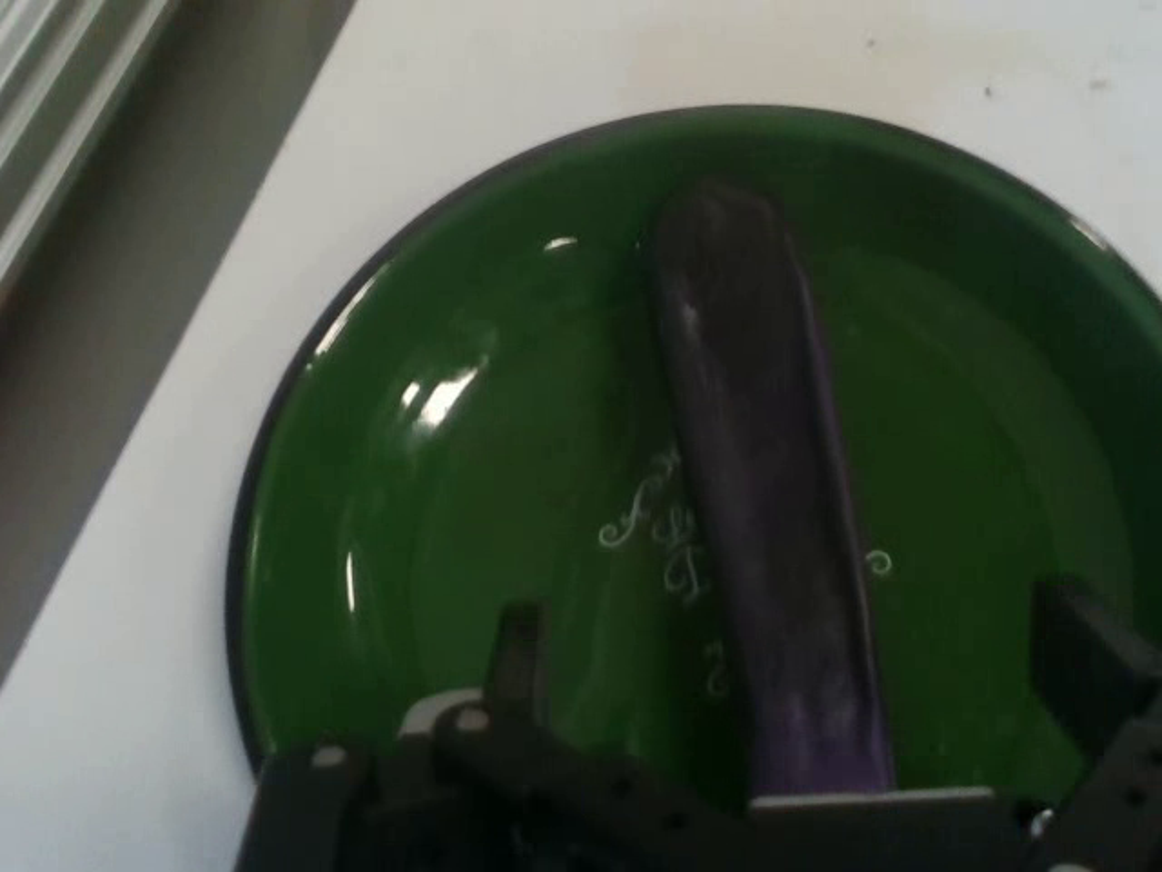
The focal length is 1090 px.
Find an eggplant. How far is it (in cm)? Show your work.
Pixel: (770, 544)
Opposite edges: (693, 509), (846, 479)
Apparent size = sqrt((846 - 693)^2 + (509 - 479)^2) = 156 px
Physical size ≈ 3.5 cm
Depth = focal length * physical size / apparent size = 1090 * 3.5 / 156 = 24.5 cm
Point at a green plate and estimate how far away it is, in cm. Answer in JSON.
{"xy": [420, 436], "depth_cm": 27.8}
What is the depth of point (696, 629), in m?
0.259
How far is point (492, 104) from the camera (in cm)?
32.5
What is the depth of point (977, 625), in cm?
25.2
